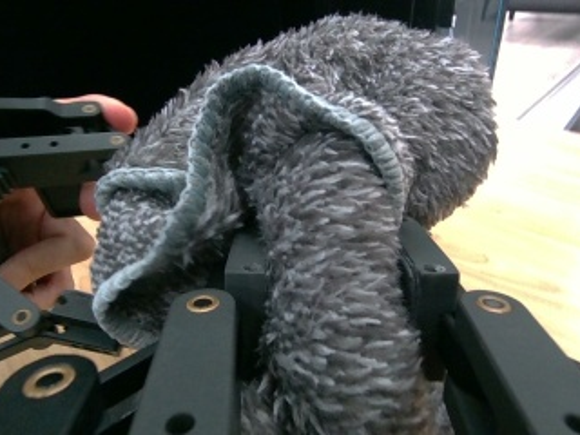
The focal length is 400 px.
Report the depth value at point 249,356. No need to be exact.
Roughly 8 cm.

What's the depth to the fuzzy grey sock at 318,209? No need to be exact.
Roughly 7 cm.

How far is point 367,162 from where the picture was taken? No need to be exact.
Roughly 8 cm.

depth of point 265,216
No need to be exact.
Roughly 8 cm.

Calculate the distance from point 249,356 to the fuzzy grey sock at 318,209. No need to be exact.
Roughly 3 cm.

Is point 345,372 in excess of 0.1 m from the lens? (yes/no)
No.

